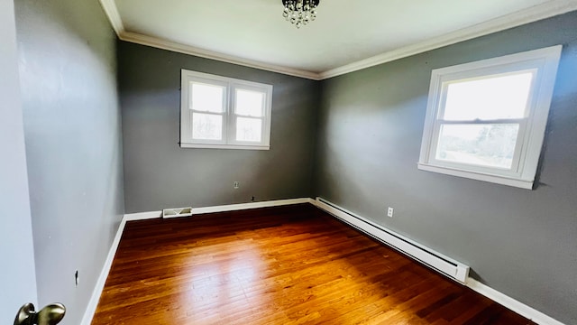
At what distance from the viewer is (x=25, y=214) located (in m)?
0.52

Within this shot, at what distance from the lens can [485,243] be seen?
216cm

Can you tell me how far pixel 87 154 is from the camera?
1.57 metres

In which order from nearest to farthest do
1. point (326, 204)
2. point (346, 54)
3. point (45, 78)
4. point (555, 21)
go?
point (45, 78), point (555, 21), point (346, 54), point (326, 204)

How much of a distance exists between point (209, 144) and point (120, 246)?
1662mm

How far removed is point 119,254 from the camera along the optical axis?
7.89 ft

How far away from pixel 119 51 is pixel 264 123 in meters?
2.10

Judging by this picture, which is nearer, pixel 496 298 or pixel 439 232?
pixel 496 298

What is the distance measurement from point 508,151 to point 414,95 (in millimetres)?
1098

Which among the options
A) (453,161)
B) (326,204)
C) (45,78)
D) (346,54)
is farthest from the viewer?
(326,204)

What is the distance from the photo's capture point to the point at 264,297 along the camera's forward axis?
75.9 inches

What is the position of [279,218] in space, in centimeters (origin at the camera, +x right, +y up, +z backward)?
(-14, -88, -371)

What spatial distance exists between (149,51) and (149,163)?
1.48m

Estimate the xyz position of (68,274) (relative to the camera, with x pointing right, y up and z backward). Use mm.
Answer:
(-1141, -581, -1215)

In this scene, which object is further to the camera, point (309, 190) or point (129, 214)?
point (309, 190)

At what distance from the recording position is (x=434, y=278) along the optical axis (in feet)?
7.64

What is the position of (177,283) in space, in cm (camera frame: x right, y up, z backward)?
(-96, -104, -203)

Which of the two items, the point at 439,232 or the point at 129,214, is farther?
the point at 129,214

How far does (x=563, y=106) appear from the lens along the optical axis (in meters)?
1.74

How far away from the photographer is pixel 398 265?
2527 millimetres

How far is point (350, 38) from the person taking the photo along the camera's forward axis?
2.61 m

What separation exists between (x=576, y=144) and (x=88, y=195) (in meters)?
3.45

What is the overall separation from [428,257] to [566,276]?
3.20ft
